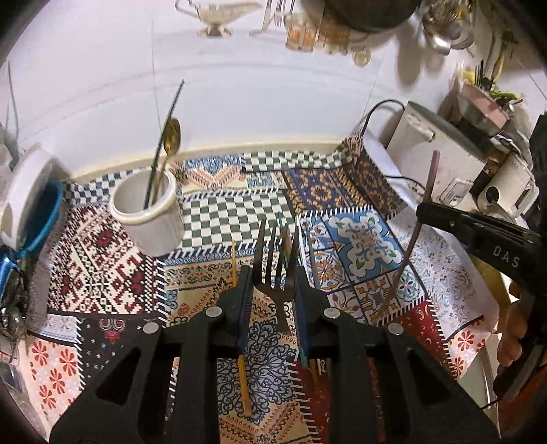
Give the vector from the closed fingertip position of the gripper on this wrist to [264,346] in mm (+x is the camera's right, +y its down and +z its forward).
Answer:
(-11, 111, 81)

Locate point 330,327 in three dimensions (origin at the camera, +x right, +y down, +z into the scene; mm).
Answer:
(22, 42, 73)

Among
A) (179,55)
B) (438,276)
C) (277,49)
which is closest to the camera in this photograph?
(179,55)

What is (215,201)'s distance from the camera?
1.107 feet

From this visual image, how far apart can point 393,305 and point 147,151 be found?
19.71 inches

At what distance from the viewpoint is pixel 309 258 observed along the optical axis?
29.6 cm

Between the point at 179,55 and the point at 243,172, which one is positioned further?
the point at 243,172

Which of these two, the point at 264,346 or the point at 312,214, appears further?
the point at 312,214

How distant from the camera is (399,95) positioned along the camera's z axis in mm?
392

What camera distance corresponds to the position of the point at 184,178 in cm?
36.3

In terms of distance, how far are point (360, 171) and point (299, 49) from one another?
10.52 inches

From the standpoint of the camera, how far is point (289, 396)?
0.570 ft

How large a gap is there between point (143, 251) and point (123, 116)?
239mm

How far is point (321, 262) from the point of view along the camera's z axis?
11.56 inches

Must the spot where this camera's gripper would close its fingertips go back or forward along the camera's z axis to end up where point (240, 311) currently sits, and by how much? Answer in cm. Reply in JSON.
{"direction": "back", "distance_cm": 4.9}

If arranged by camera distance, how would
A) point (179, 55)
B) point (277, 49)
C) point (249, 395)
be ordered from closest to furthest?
point (249, 395) → point (179, 55) → point (277, 49)

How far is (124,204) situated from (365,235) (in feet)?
1.225

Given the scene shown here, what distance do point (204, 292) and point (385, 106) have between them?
0.547 metres

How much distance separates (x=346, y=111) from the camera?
0.407m

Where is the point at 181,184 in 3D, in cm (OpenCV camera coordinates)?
(-16.9, -6.5, 35.5)

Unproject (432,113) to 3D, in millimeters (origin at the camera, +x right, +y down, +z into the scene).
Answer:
(452, -304, 410)

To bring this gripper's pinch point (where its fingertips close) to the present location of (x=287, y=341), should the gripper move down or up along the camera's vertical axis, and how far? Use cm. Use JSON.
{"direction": "down", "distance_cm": 10.9}

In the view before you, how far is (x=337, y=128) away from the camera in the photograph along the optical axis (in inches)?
17.23

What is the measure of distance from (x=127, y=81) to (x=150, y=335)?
1.193 feet

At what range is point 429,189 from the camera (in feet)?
0.473

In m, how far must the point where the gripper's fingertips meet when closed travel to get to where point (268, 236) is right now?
0.181

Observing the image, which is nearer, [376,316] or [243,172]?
[376,316]
